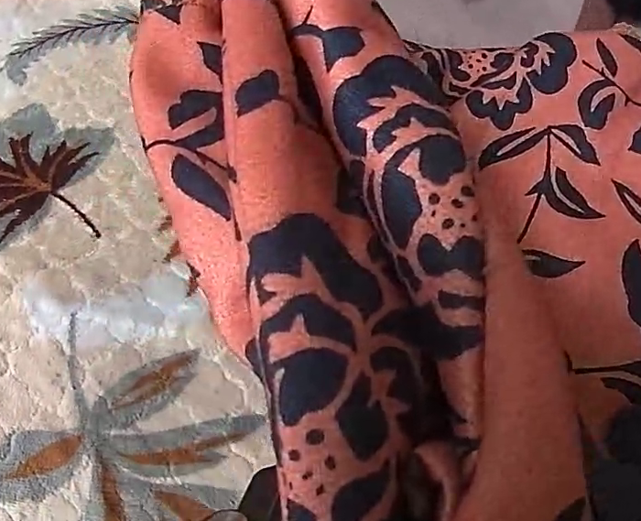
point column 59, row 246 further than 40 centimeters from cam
No.
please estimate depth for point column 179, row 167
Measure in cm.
11.3 centimeters.
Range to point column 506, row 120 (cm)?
18.3 centimeters.
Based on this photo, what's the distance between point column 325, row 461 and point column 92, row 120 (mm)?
365 millimeters.
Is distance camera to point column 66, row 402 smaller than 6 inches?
No.
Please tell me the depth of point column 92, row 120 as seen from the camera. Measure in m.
0.372 meters.
